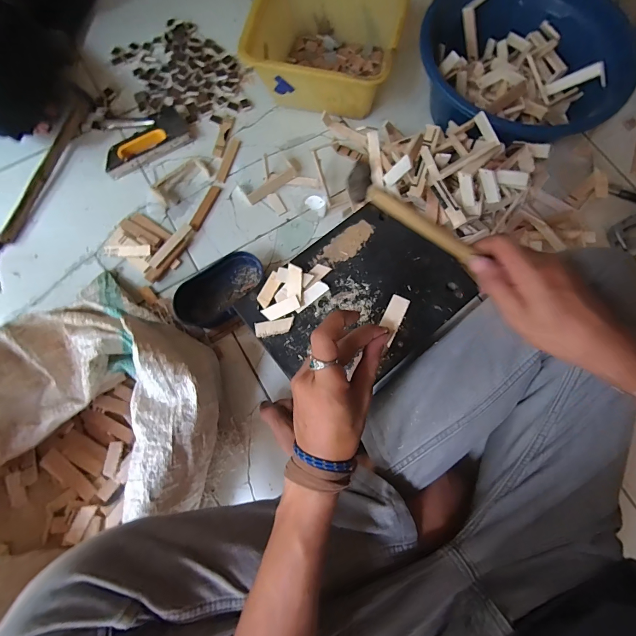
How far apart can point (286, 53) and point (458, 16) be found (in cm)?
35.3

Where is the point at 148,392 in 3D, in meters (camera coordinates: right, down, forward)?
(-0.221, 0.097, 0.463)

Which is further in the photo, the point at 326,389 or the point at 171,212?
the point at 171,212

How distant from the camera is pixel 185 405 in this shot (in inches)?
17.86

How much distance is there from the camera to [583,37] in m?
0.541

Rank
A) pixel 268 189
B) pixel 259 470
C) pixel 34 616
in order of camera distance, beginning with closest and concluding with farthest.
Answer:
pixel 34 616
pixel 259 470
pixel 268 189

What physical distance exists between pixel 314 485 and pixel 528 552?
269mm

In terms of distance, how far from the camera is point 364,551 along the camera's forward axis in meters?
0.379

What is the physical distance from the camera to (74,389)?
19.28 inches

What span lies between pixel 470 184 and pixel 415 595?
1.624ft

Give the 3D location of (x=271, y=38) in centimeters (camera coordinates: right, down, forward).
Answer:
(-9.4, -57.7, 69.1)

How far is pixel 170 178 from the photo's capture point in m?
0.658

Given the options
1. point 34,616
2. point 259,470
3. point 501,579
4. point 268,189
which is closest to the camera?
point 34,616

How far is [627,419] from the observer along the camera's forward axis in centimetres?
35.1

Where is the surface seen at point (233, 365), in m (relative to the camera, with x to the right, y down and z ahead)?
(-0.139, 0.079, 0.577)

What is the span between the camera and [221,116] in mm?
683

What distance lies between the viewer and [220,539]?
0.325 metres

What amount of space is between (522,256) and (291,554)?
313 millimetres

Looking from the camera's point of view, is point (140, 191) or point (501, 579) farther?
point (140, 191)

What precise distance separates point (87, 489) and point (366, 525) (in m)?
0.424

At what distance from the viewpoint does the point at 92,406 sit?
558 mm

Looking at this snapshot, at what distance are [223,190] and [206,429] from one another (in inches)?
17.22
